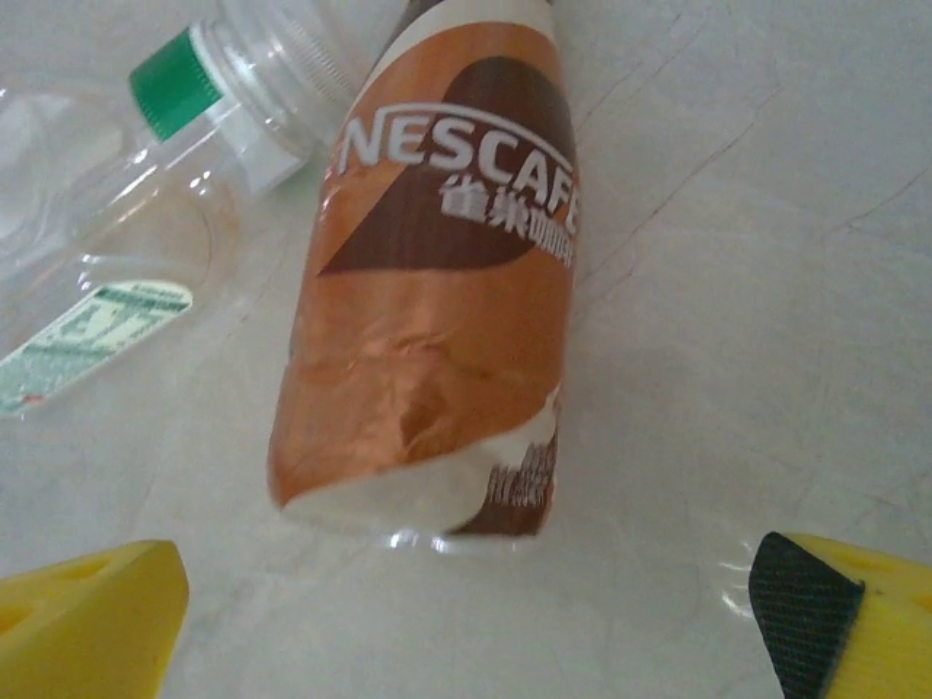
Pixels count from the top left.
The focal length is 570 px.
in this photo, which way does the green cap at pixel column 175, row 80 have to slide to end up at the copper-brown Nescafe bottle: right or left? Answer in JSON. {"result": "right"}
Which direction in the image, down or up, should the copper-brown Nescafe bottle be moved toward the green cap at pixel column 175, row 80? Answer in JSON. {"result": "up"}
